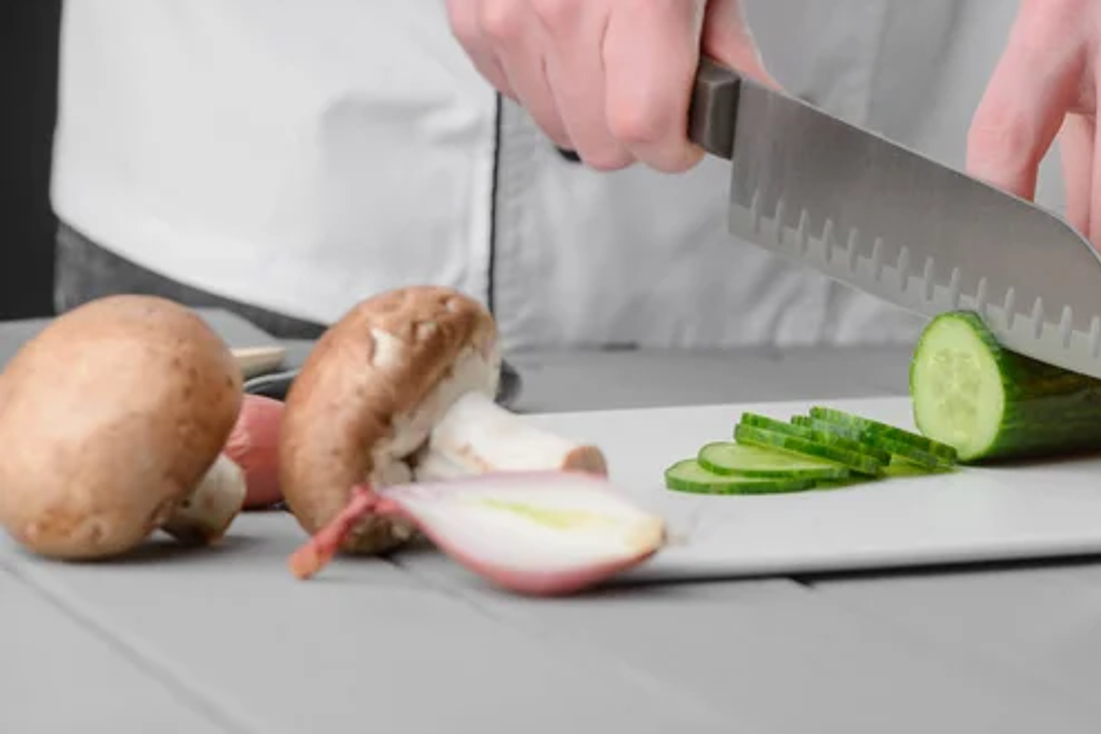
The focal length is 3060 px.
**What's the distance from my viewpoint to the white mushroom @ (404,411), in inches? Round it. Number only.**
33

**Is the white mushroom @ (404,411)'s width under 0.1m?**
Yes

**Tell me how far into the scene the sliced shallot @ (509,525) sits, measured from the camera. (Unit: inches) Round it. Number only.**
32

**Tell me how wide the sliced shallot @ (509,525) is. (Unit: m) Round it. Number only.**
0.03

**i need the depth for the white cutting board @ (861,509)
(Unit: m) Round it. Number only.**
0.91

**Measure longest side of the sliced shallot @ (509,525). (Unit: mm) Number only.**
99

